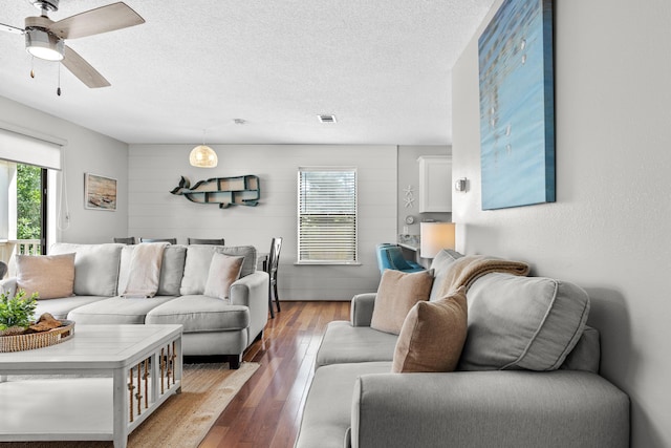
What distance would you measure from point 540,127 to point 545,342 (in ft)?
3.28

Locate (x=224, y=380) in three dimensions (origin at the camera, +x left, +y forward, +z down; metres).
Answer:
(0.84, 3.26, 1.19)

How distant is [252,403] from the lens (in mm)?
2832

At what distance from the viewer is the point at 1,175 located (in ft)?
20.4

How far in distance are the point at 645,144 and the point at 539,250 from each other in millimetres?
841

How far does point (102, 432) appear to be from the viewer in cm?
213

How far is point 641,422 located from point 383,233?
5491 millimetres

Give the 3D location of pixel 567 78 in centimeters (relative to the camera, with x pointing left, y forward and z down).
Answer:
(-95, 176, -60)

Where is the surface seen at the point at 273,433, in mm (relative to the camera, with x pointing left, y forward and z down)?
(350, 2400, 1177)

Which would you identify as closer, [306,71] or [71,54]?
[71,54]

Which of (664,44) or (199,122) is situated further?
(199,122)

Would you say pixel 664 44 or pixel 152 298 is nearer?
pixel 664 44

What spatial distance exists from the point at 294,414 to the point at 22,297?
5.90 feet

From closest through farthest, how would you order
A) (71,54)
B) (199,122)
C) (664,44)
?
(664,44) → (71,54) → (199,122)

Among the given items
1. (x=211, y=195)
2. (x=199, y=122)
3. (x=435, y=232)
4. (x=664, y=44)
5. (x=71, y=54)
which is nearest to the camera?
(x=664, y=44)

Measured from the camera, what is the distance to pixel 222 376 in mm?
3363

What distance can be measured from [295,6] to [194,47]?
39.3 inches

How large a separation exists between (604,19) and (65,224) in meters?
5.80

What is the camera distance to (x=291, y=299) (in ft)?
22.1

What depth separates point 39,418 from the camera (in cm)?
224

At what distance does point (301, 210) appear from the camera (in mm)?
6785

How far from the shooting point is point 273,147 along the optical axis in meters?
6.80

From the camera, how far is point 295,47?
3199 millimetres
